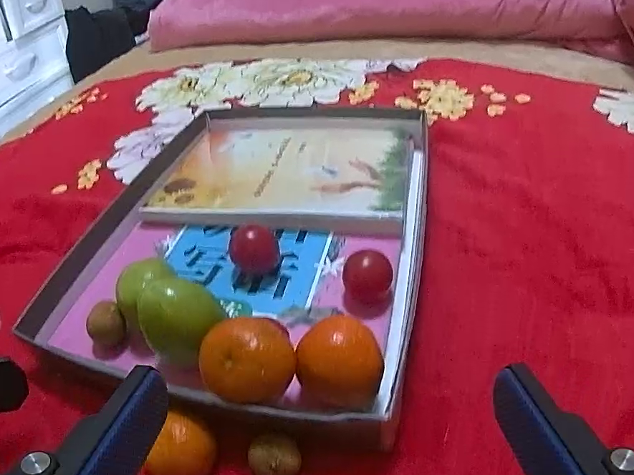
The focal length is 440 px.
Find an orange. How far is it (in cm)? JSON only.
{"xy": [339, 358], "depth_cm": 18.1}
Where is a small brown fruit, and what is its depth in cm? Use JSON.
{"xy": [276, 461], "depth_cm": 17.1}
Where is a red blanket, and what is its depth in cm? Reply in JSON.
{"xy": [594, 247], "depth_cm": 25.6}
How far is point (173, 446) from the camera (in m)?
0.169
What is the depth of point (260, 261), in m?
0.260
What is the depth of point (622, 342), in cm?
20.2
